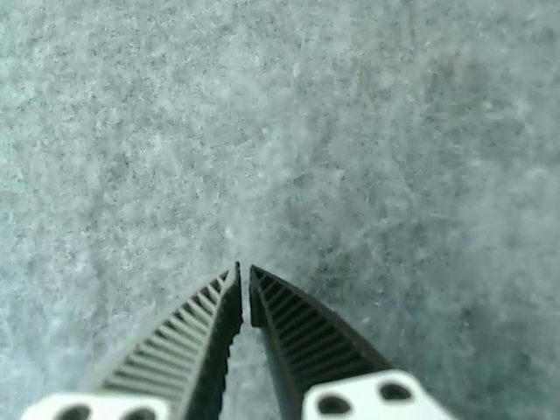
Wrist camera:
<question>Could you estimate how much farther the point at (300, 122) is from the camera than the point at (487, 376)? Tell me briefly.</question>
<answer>Something like 3.0 cm.</answer>
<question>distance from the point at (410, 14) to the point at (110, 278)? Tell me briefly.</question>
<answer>Around 16.3 cm, point to point.</answer>
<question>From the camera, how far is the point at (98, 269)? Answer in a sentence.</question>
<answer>Its depth is about 16.5 cm.</answer>
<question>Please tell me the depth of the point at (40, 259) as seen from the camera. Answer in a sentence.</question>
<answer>Its depth is about 17.1 cm.</answer>
